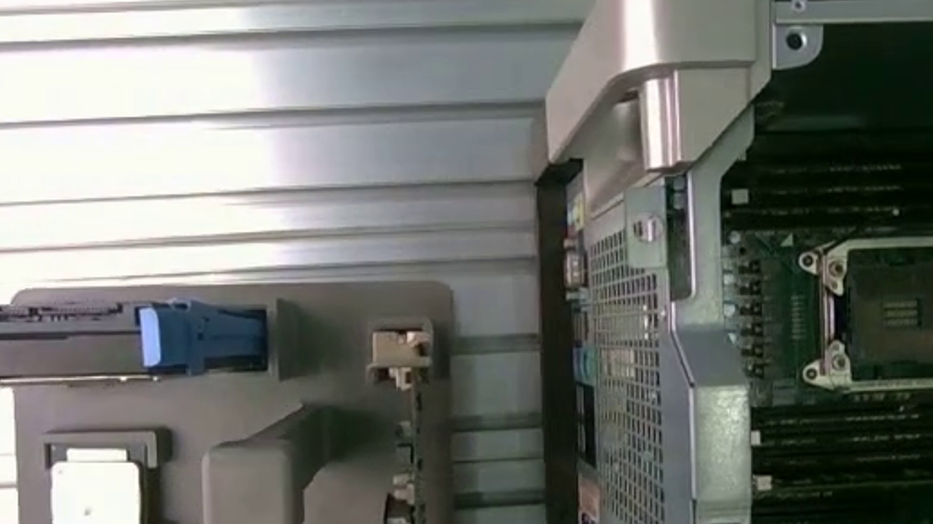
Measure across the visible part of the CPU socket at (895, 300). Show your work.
Real size ≈ 7.4 cm
Opposite edges: (893, 238), (898, 387)
Size in pixels = √((898 − 893)² + (387 − 238)²) = 149 px
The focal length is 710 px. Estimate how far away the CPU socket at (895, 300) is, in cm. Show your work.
Distance = focal length × real size ÷ size in pixels = 710 × 7.4 ÷ 149 = 35.3 cm
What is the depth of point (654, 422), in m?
0.231
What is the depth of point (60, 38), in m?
0.356
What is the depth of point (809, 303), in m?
0.348
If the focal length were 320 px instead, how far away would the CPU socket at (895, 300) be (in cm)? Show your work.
Distance = focal length × real size ÷ size in pixels = 320 × 7.4 ÷ 149 = 15.9 cm
